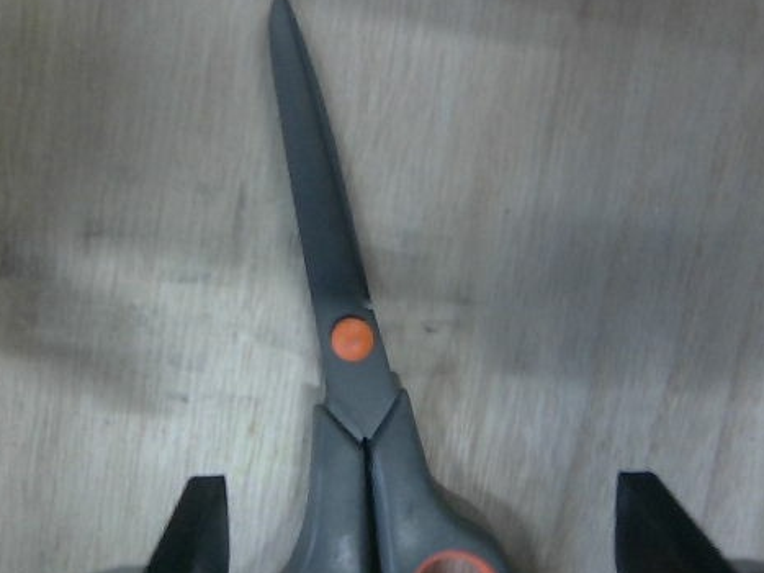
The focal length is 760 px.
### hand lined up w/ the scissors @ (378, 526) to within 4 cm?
yes

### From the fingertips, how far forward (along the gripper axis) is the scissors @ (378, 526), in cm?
1.7

